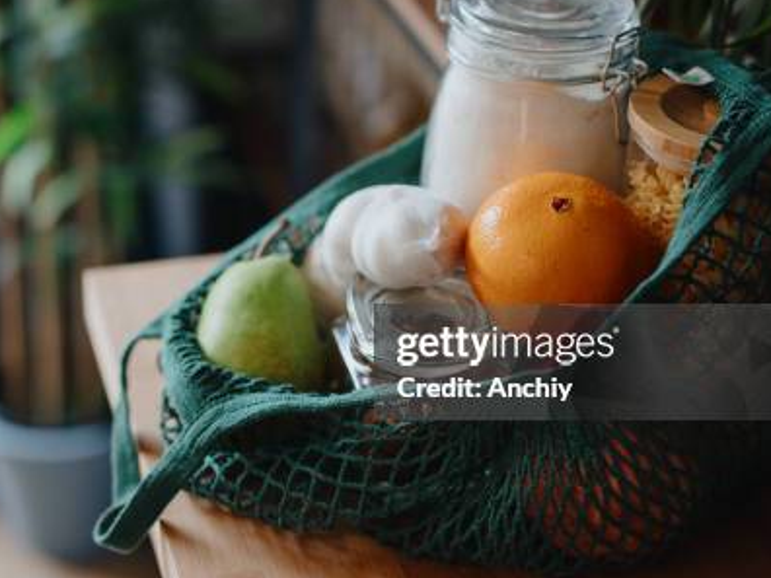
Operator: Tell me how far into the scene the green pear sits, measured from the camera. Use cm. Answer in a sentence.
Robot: The estimated depth of the green pear from the camera is 98.4 cm.
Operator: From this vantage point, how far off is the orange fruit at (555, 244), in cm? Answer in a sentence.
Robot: The distance from the camera to the orange fruit at (555, 244) is 93.5 cm.
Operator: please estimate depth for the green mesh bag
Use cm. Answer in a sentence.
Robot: Looking through the camera, the green mesh bag is about 92.5 cm away.
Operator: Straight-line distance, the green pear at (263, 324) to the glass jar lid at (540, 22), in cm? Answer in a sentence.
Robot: distance from the green pear at (263, 324) to the glass jar lid at (540, 22) is roughly 18.8 cm
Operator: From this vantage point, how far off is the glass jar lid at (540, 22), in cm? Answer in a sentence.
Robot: Along the camera's viewing axis, the glass jar lid at (540, 22) is 98.3 cm out.
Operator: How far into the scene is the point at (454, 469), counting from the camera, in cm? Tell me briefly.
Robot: The depth of the point at (454, 469) is 92.8 cm.
